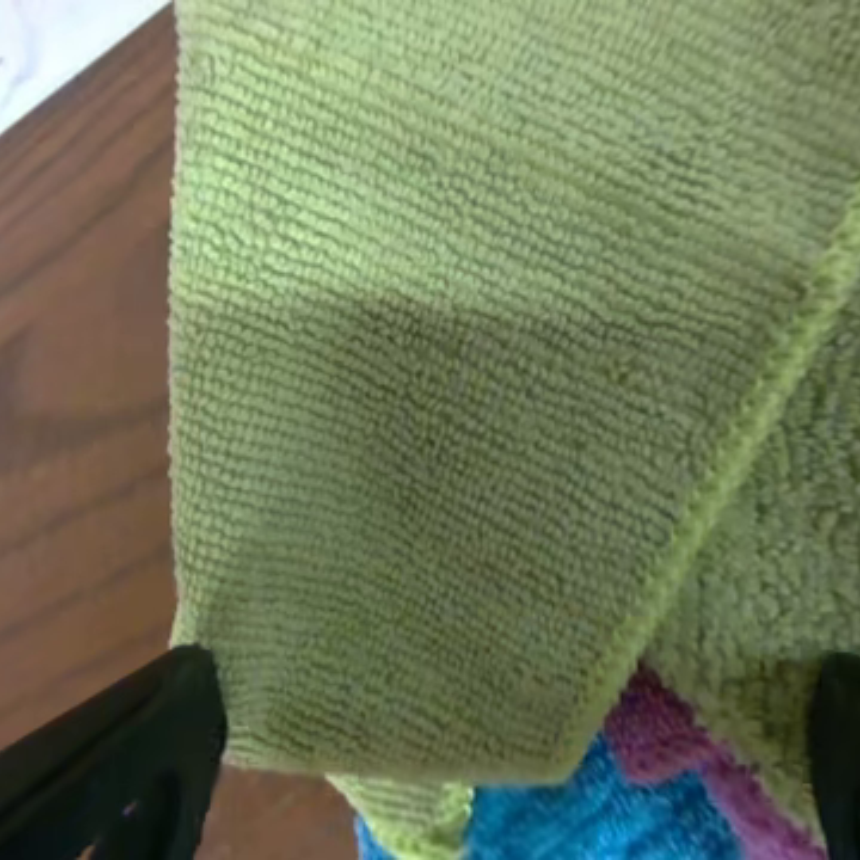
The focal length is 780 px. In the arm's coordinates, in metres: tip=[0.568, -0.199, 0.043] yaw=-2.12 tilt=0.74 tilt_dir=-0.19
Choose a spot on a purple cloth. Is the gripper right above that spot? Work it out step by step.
Purple cloth: pixel (662, 748)
Where the gripper would land: (507, 710)
Gap right in the image ≈ 0.017 m
Gap up in the image ≈ -0.005 m
Image right, in the arm's axes = (cos(yaw), sin(yaw)) = (cos(-2.12), sin(-2.12)) = (-0.522, -0.853)
Image up, in the arm's axes = (-sin(yaw), cos(yaw)) = (0.853, -0.522)
Move = gap right * image right + gap up * image up = 0.017 * (-0.522, -0.853) + (-0.005) * (0.853, -0.522) = (-0.013, -0.012) m
Target = tip + move = (0.568, -0.199) + (-0.013, -0.012) = (0.555, -0.211) m
Length of the move = sqrt((-0.013)^2 + (-0.012)^2) = 0.018 m
Lined up (within 0.02 m)? 0.018 < 0.02, so yes
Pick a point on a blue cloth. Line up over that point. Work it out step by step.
Blue cloth: pixel (588, 820)
Where the gripper would land: (507, 710)
Gap right in the image ≈ 0.003 m
Gap up in the image ≈ -0.018 m
Image right, in the arm's axes = (cos(yaw), sin(yaw)) = (cos(-2.12), sin(-2.12)) = (-0.522, -0.853)
Image up, in the arm's axes = (-sin(yaw), cos(yaw)) = (0.853, -0.522)
Move = gap right * image right + gap up * image up = 0.003 * (-0.522, -0.853) + (-0.018) * (0.853, -0.522) = (-0.017, 0.007) m
Target = tip + move = (0.568, -0.199) + (-0.017, 0.007) = (0.551, -0.192) m
Length of the move = sqrt((-0.017)^2 + 0.007^2) = 0.018 m
Lined up to begin with (within 0.02 m)? 0.018 < 0.02, so yes
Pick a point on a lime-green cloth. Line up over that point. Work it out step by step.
Lime-green cloth: pixel (725, 311)
Where the gripper would land: (507, 710)
Gap right in the image ≈ 0.029 m
Gap up in the image ≈ 0.045 m
Image right, in the arm's axes = (cos(yaw), sin(yaw)) = (cos(-2.12), sin(-2.12)) = (-0.522, -0.853)
Image up, in the arm's axes = (-sin(yaw), cos(yaw)) = (0.853, -0.522)
Move = gap right * image right + gap up * image up = 0.029 * (-0.522, -0.853) + 0.045 * (0.853, -0.522) = (0.023, -0.048) m
Target = tip + move = (0.568, -0.199) + (0.023, -0.048) = (0.591, -0.247) m
Length of the move = sqrt(0.023^2 + (-0.048)^2) = 0.053 m
Lined up to begin with (within 0.02 m)? 0.053 >= 0.02, so no
